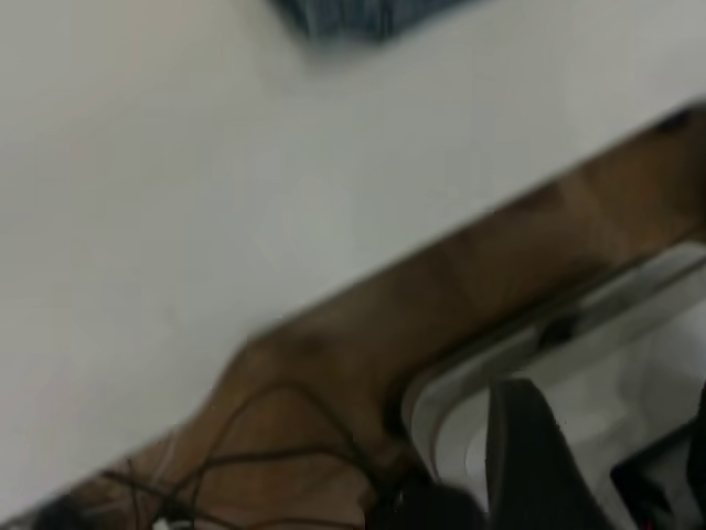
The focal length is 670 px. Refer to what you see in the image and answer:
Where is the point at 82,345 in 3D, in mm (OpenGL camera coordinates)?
(-154, -40, -377)

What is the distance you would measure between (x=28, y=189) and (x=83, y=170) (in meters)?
0.031

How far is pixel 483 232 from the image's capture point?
46.96 inches

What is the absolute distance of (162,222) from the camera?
1.267ft

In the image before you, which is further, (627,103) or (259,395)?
(259,395)

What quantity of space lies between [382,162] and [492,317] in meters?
0.819

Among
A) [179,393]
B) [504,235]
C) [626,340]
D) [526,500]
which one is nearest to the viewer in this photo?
[526,500]

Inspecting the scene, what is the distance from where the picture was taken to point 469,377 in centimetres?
102.9

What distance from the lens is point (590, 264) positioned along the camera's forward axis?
1.205 metres

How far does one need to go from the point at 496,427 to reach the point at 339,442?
3.463ft

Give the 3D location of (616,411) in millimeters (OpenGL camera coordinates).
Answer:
(322, -175, -860)

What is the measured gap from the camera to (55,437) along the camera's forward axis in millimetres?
373

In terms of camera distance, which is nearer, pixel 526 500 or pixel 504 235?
pixel 526 500

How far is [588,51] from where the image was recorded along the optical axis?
421 millimetres

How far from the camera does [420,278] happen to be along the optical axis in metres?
1.174

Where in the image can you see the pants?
(353, 14)

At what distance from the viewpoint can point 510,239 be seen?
3.924ft

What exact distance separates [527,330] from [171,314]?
754mm
